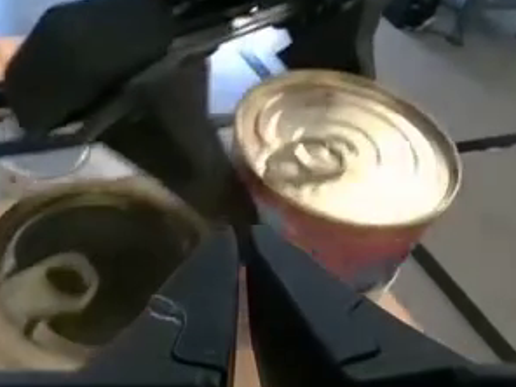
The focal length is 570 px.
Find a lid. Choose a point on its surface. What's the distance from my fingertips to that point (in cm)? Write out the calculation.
Where the fingertips would meet: at (255, 259), depth ≈ 10.9 cm
Lid: at (346, 150), depth ≈ 21.0 cm
Forward = object depth − fingertip depth = 21.0 − 10.9 = 10.1 cm
Right of the fingertips ≈ 4.3 cm
Down from the fingertips ≈ -2.3 cm
Distance = √(forward² + right² + down²) = √(10.1² + 4.3² + (-2.3)²) = 11.2 cm
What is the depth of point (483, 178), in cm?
218.5
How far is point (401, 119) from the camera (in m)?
0.230
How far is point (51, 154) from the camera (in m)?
0.497
